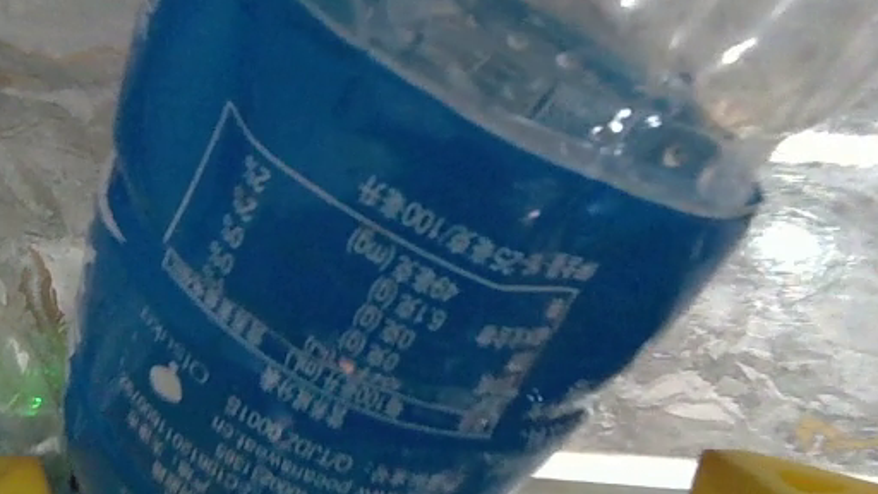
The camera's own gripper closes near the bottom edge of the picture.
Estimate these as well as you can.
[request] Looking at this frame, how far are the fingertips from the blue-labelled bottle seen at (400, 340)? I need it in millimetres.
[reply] Distance is 48 mm.
